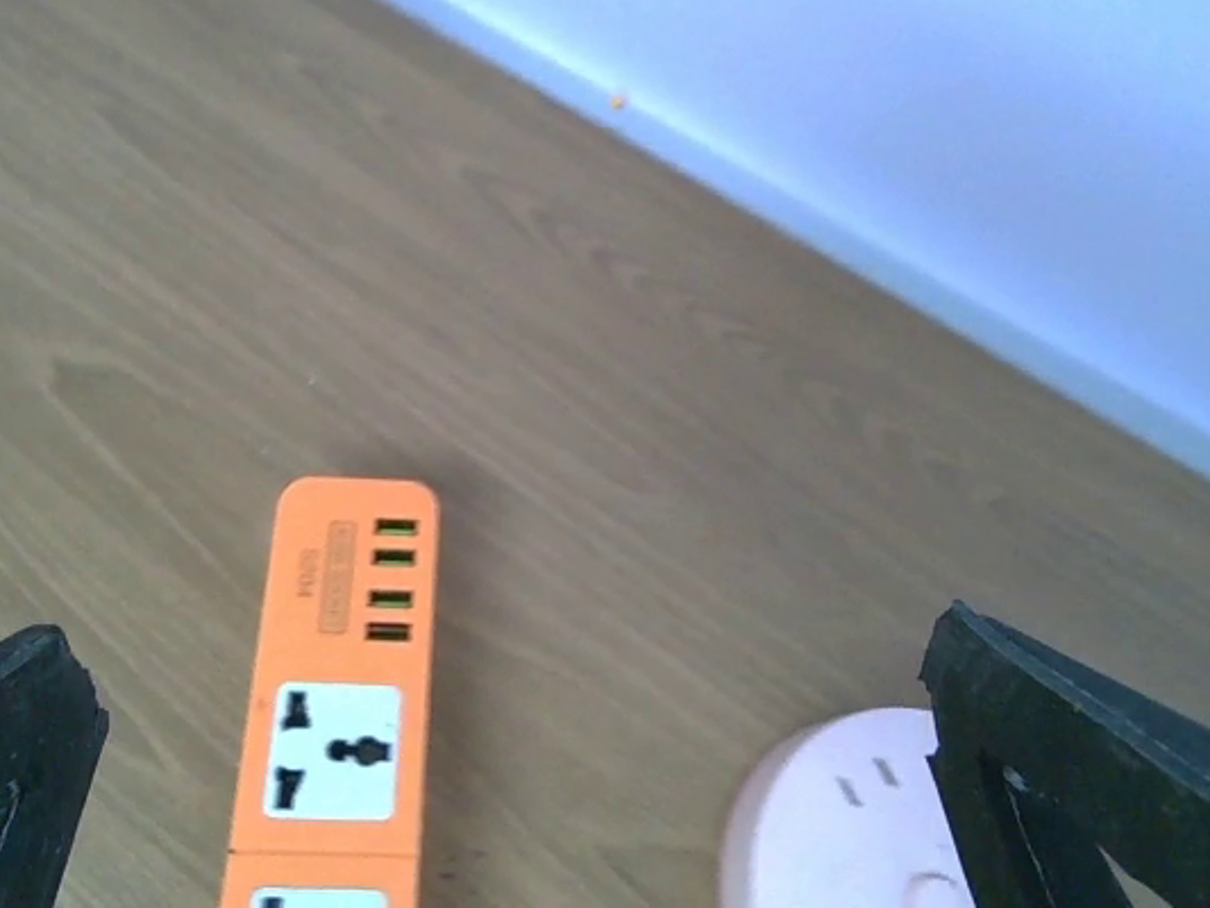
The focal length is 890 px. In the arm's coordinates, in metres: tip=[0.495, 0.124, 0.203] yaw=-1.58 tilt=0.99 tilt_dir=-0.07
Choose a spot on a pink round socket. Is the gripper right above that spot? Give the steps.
Pink round socket: pixel (868, 829)
Going straight down, the gripper lands at: (453, 804)
Error right in the image ≈ 0.113 m
Error up in the image ≈ -0.008 m
Image right, in the arm's axes = (cos(yaw), sin(yaw)) = (cos(-1.58), sin(-1.58)) = (-0.009, -1.000)
Image up, in the arm's axes = (-sin(yaw), cos(yaw)) = (1.000, -0.009)
Move = error right × image right + error up × image up = 0.113 × (-0.009, -1.000) + (-0.008) × (1.000, -0.009) = (-0.009, -0.113) m
Goal = tip + move = (0.495, 0.124) + (-0.009, -0.113) = (0.486, 0.011) m
Length of the move = √((-0.009)² + (-0.113)²) = 0.113 m
Lined up (within 0.02 m)? 0.113 ≥ 0.02, so no
